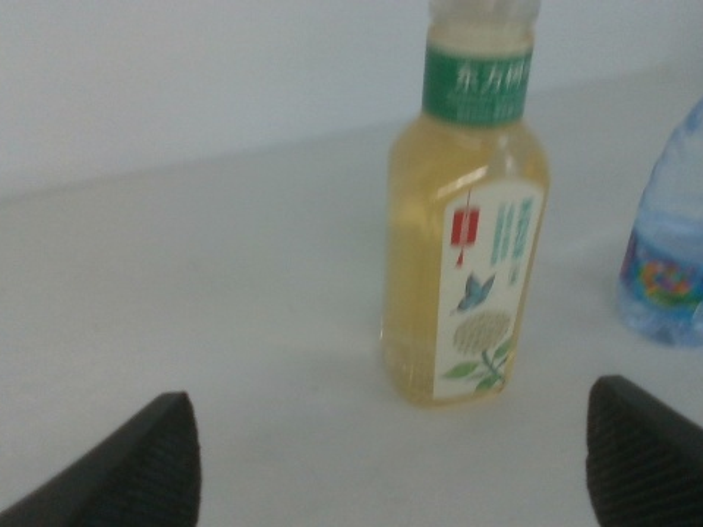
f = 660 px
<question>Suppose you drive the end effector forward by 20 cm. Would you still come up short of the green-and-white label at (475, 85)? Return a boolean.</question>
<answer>False</answer>
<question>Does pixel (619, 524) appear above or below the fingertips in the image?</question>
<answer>Below</answer>
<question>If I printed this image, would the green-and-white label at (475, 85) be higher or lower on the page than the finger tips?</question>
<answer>Higher</answer>
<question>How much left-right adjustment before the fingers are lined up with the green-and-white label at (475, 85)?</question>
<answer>3.1 cm right</answer>
